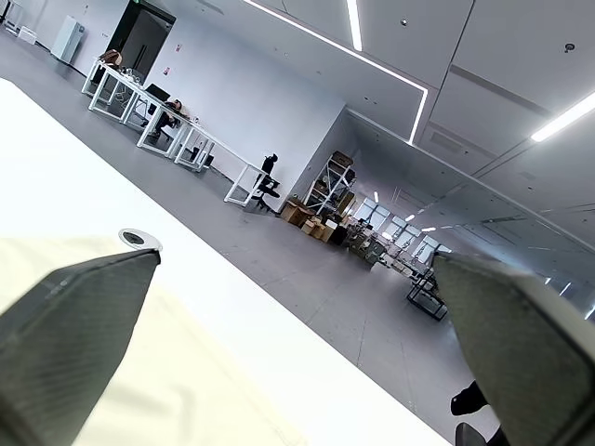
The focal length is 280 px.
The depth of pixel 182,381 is twenty-four centimetres.
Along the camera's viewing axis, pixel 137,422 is nineteen centimetres out.
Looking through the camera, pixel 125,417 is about nineteen centimetres away.
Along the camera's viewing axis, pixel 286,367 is thirty-four centimetres out.
